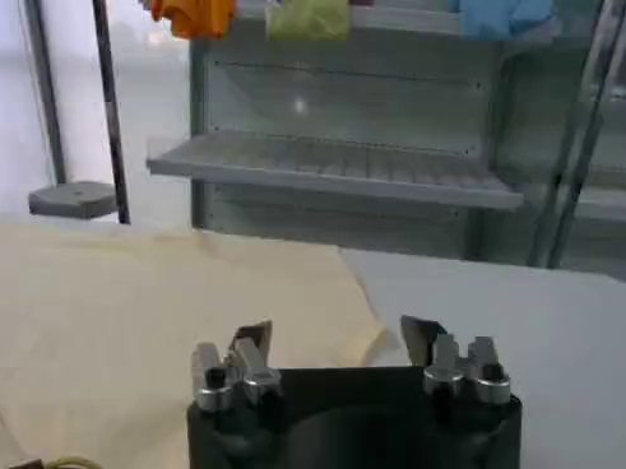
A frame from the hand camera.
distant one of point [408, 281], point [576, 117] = point [576, 117]
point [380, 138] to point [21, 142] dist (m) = 1.49
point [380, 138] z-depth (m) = 1.31
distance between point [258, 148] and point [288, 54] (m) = 0.31
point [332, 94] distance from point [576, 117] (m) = 0.70
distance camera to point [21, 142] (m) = 1.78
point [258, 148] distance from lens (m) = 1.20
